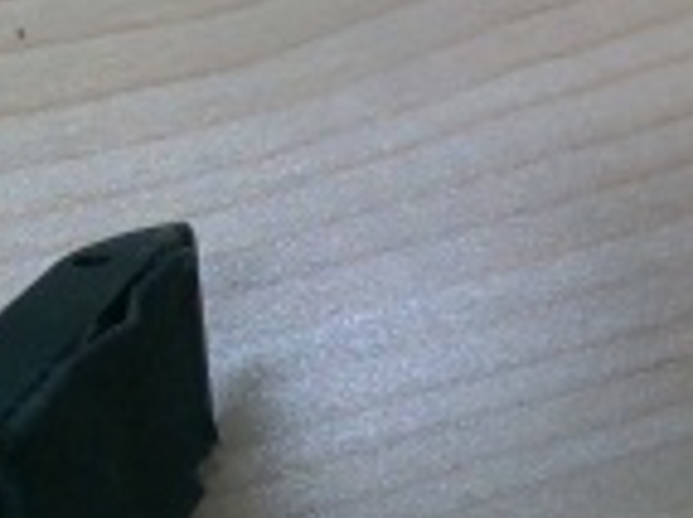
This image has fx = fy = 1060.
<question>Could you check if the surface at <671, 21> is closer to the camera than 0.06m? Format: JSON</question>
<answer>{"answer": false}</answer>
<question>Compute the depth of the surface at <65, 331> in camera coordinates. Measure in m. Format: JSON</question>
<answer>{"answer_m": 0.075}</answer>
